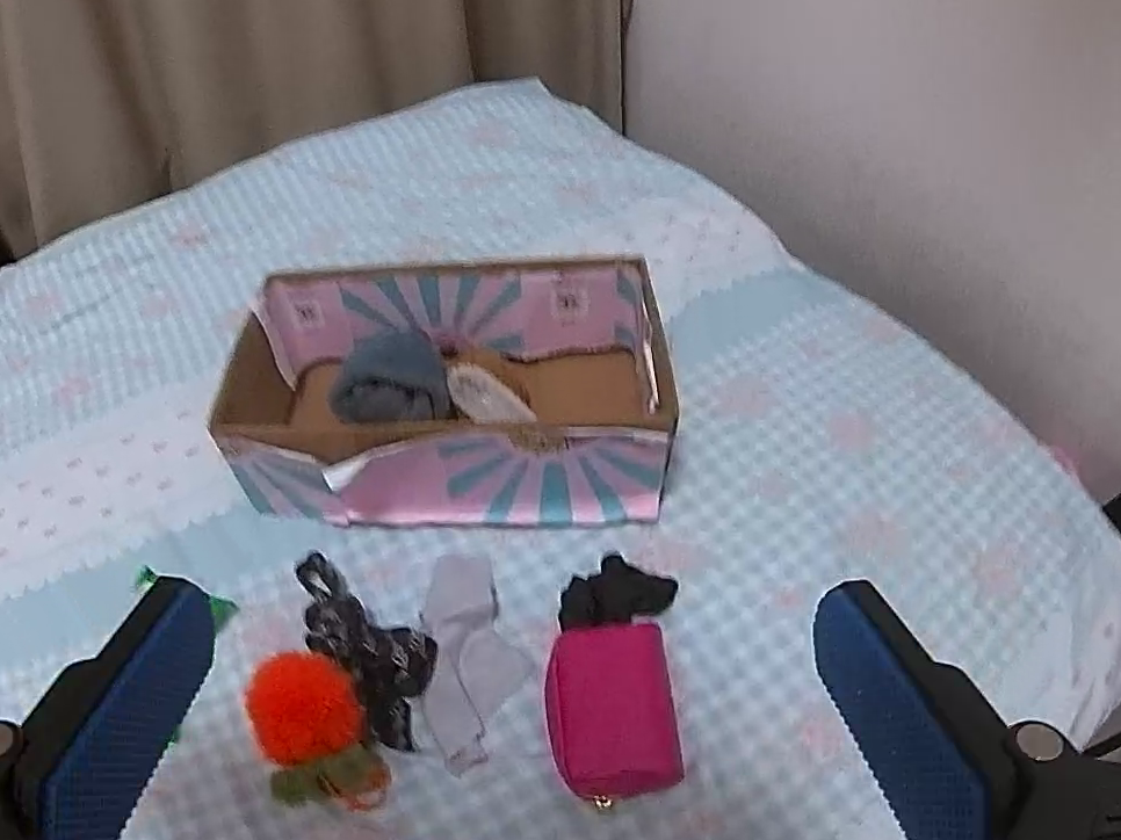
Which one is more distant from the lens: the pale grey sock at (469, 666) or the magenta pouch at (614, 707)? The pale grey sock
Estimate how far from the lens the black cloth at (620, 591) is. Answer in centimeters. 42.2 centimeters
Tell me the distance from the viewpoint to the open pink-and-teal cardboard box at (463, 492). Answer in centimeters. 48.5 centimeters
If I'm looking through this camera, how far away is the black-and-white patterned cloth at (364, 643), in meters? 0.401 meters
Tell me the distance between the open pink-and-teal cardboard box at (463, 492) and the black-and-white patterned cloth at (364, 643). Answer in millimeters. 128 millimeters
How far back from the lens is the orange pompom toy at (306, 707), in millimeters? 354 millimeters
